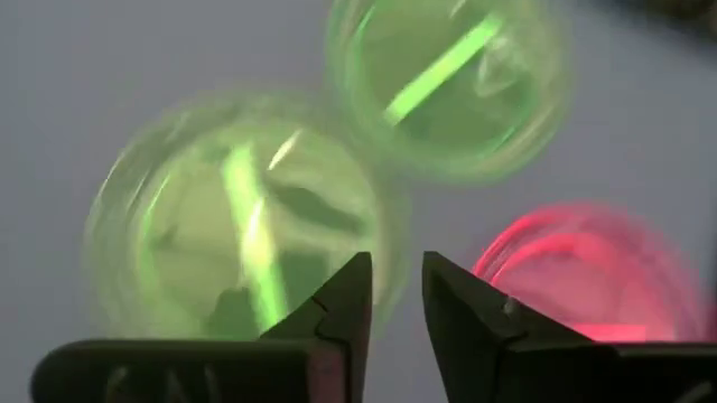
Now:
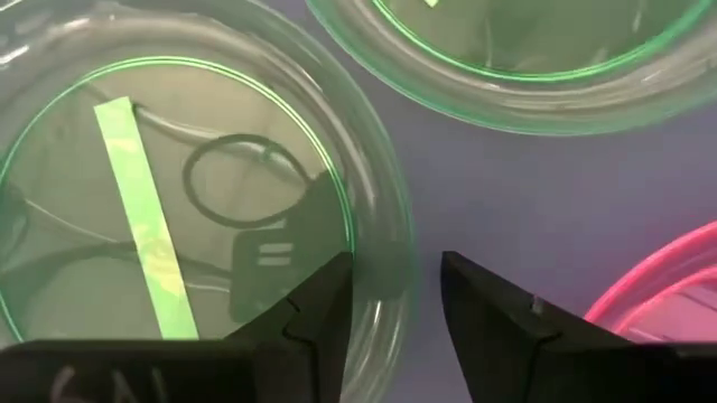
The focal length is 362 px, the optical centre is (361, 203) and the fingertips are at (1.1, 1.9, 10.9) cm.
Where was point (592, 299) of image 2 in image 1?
[477, 260]
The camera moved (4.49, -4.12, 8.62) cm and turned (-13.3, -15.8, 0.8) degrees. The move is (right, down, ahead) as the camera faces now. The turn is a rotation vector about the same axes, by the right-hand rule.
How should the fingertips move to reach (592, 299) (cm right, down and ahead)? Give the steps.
Match in image 1: (477, 260)
Lens distortion: small
With the camera's turn undone = (477, 260) rotated by (13.3, 15.8, -0.8) degrees = (600, 174)
Parallax in y = 174 - 299 = -125 px
Pixels from centre = 174 - 203 = -29 px
Depth = (focal length * move down - pixels from centre * move ahead) / parallax = (362 * (-4.12) - (-29) * 8.62) / (-125) = (-1491.44 - (-249.98)) / (-125) = -1241.46 / (-125) = 9.9 cm
Right of the camera = (x - centre x) * depth / focal length = (592 - 361) * 9.9 / 362 = 6.3 cm
Down from the camera = (y - centre y) * depth / focal length = (299 - 203) * 9.9 / 362 = 2.6 cm
Offset = (right, down, depth) - fingertips = (6.3, 2.6, 9.9) - (1.1, 1.9, 10.9) = (5.2, 0.7, -1.0) cm
Would the fingertips close on that exact spot? no
